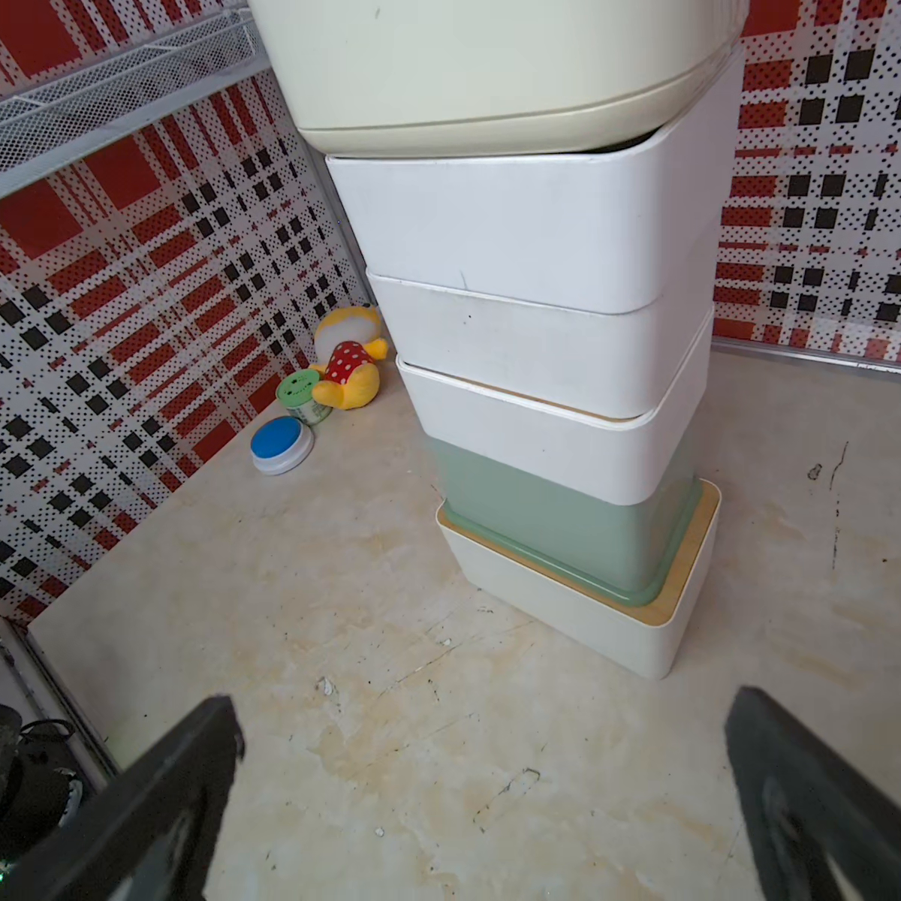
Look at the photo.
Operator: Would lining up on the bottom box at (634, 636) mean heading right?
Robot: Yes
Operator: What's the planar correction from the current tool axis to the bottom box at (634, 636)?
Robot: Right by 116 millimeters / down by 193 millimeters
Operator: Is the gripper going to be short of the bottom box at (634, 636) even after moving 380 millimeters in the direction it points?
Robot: No
